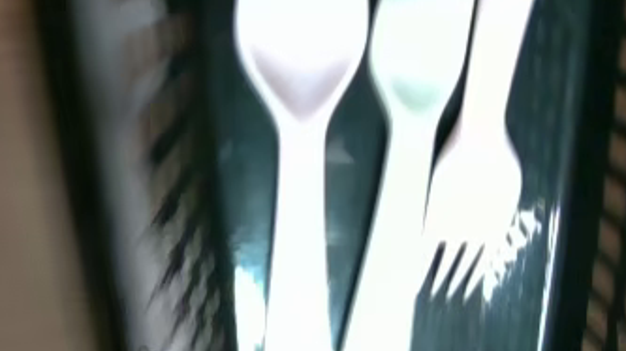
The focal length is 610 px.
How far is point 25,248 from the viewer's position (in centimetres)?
18.1

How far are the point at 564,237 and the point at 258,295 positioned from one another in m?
0.09

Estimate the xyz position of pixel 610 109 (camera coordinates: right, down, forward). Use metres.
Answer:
(0.081, -0.018, 0.166)

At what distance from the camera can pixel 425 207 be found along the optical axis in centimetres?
18.0

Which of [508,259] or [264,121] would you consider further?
[508,259]

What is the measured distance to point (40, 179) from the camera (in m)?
0.17

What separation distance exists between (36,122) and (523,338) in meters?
0.16

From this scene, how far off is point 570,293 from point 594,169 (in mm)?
42

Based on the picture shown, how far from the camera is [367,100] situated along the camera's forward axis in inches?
6.59

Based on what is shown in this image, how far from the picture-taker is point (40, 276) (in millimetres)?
185

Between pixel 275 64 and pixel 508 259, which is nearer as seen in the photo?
pixel 275 64

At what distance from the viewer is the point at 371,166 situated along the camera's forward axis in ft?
0.57

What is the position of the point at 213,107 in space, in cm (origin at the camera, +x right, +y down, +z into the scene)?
(-2.7, -1.9, 16.7)

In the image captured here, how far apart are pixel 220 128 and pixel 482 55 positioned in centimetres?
7.4

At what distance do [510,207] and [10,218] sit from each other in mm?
147

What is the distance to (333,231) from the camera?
0.591ft

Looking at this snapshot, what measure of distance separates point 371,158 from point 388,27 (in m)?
0.04

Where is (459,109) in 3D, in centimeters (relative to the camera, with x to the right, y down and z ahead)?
(4.1, -1.8, 17.1)

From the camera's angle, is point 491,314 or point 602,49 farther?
point 491,314

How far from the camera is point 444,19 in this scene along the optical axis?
6.31 inches

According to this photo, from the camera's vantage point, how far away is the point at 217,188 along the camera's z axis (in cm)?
17.5
